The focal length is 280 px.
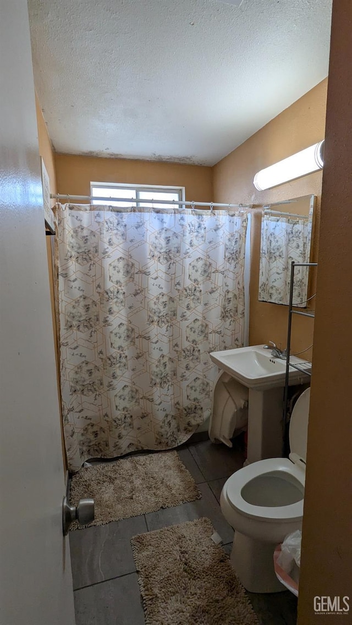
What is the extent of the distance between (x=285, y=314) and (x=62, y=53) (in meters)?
1.88

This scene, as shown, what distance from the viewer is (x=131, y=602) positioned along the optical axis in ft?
4.24

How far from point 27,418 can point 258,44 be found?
172 centimetres

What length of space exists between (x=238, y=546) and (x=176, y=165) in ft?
9.29

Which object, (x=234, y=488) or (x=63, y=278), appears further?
(x=63, y=278)

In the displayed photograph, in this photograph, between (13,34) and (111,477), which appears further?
(111,477)

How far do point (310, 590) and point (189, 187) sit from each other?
110 inches

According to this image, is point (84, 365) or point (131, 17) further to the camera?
point (84, 365)

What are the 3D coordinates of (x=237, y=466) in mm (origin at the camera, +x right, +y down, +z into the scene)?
(454, 1135, 2088)

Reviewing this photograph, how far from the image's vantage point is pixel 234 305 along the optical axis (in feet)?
7.71

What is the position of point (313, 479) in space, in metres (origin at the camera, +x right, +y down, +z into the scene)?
(0.33, 0.40, 0.69)

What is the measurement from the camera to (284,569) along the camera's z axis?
40.8 inches

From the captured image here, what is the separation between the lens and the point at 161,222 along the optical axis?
6.89 ft

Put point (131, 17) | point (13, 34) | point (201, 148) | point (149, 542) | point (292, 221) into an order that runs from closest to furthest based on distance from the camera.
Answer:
point (13, 34)
point (131, 17)
point (149, 542)
point (292, 221)
point (201, 148)

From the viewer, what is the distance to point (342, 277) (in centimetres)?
58

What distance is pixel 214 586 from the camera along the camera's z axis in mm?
1325

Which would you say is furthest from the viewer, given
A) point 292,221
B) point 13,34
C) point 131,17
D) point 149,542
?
point 292,221

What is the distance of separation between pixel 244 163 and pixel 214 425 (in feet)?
6.82

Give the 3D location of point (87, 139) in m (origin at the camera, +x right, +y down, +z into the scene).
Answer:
(-0.66, -1.30, 2.13)

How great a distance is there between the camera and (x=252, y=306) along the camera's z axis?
2352 mm

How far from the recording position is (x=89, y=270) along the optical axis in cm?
200

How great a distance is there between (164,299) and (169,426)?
1.03 metres

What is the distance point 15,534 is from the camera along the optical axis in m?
0.33
